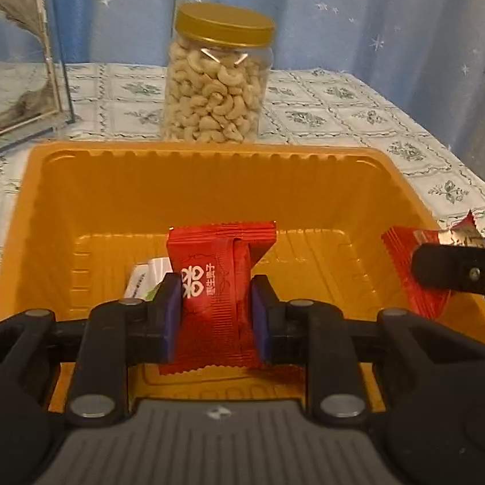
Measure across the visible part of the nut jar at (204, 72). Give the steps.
Actual size ≈ 9.3 cm
Edges: (167, 69), (266, 78)
Size in the image = √((266 − 167)² + (78 − 69)²) = 99 px
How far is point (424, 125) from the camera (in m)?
0.897
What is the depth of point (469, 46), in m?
0.758
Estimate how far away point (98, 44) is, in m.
0.600
